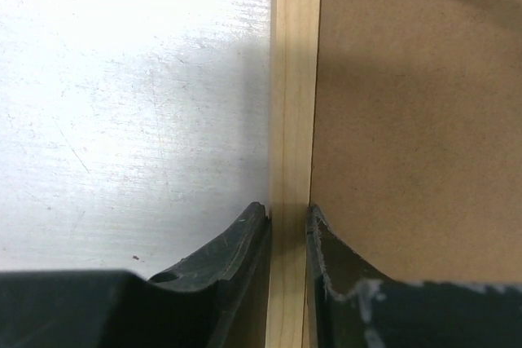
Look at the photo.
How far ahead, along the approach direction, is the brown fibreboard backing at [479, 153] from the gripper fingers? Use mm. Estimated 30 millimetres.
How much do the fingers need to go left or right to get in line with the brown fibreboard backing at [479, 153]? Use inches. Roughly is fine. Estimate: 4 inches to the right.
